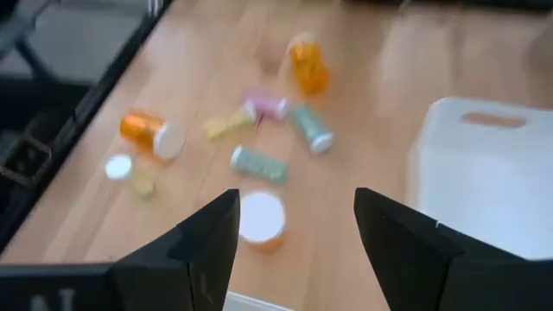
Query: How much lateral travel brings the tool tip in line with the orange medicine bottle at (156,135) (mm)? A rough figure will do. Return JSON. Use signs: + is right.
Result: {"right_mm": -145}
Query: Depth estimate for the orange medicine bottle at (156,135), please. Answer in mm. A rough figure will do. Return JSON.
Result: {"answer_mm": 319}
